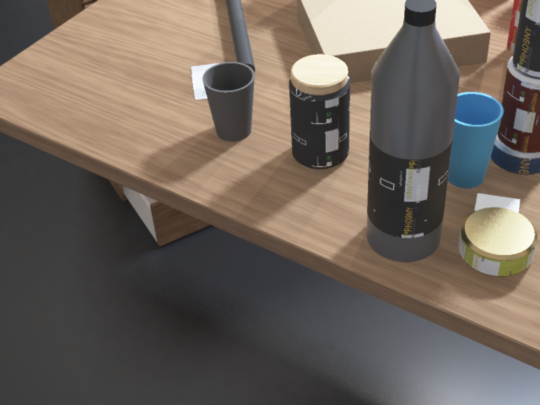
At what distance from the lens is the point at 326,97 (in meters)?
1.050

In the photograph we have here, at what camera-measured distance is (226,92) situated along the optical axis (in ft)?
3.658

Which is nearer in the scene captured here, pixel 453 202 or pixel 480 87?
pixel 453 202

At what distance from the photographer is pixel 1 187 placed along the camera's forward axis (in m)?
2.441

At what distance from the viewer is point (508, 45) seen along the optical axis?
1.306 metres

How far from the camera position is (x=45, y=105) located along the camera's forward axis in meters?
1.267

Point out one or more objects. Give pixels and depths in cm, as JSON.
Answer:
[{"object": "cup", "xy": [473, 138], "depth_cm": 102.6}, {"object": "bottle", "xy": [411, 137], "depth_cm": 88.0}]

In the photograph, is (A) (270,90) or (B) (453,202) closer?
(B) (453,202)

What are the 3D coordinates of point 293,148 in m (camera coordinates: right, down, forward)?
(0.030, -0.070, 1.134)

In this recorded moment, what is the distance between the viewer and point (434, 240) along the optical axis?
99.8 cm

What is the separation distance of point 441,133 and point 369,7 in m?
0.491

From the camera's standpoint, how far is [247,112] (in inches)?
45.53

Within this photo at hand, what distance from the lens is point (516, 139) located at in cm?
106.8

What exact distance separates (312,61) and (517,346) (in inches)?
16.53

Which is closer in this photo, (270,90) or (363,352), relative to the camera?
(270,90)

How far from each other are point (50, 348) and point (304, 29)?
1.055m

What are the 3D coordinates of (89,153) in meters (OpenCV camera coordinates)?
(-0.246, -0.066, 1.180)

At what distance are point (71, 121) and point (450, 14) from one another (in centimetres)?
57.8
